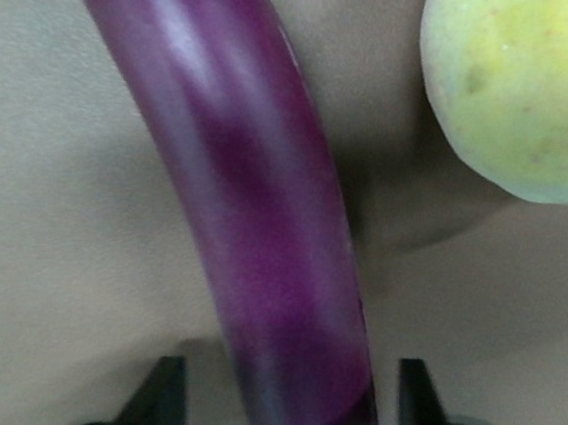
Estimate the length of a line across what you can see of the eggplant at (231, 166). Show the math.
Physical span ≈ 3.9 cm
Edges: (175, 188), (322, 133)
Span in the image = √((322 − 175)² + (188 − 133)²) = 157 px
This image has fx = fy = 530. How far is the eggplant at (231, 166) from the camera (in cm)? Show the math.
Depth = focal length × physical span / span in the image = 530 × 3.9 / 157 = 13.2 cm
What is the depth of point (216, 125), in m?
0.12
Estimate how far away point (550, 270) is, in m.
0.18
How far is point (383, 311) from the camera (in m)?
0.17
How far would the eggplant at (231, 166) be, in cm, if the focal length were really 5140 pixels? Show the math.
Depth = focal length × physical span / span in the image = 5140 × 3.9 / 157 = 127.7 cm
